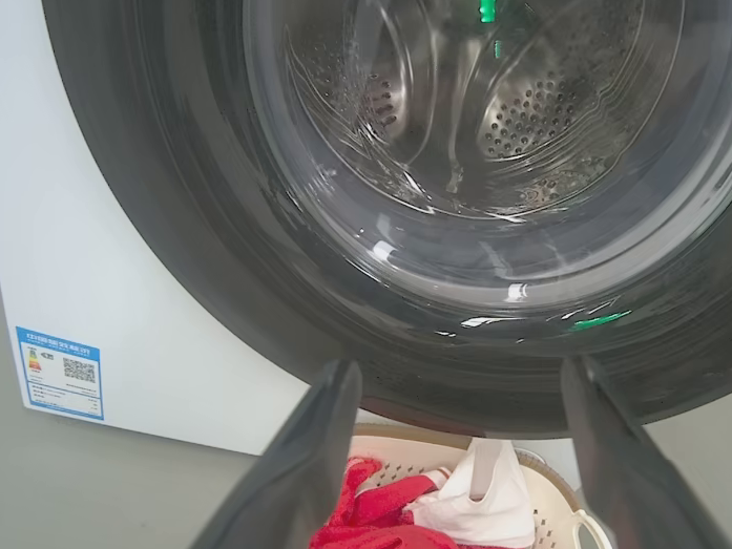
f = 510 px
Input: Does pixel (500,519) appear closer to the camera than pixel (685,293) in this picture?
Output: No
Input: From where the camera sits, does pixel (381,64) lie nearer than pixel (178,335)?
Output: Yes
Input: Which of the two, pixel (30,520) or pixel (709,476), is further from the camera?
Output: pixel (709,476)
